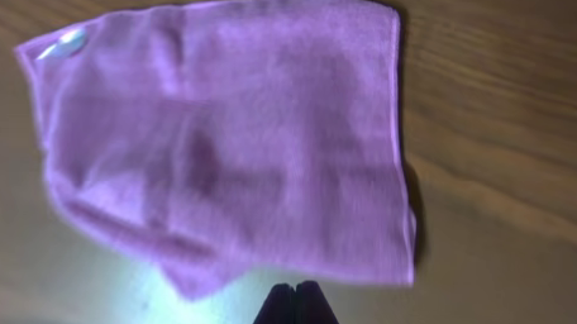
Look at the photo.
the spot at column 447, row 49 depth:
0.259 m.
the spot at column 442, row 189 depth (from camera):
0.264 m.
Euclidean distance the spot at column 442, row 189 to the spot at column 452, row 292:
0.068 m.
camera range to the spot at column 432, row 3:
0.260 m.
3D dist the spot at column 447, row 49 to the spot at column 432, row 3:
0.031 m.
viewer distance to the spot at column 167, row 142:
0.281 m.
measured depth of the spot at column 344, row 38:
0.264 m.
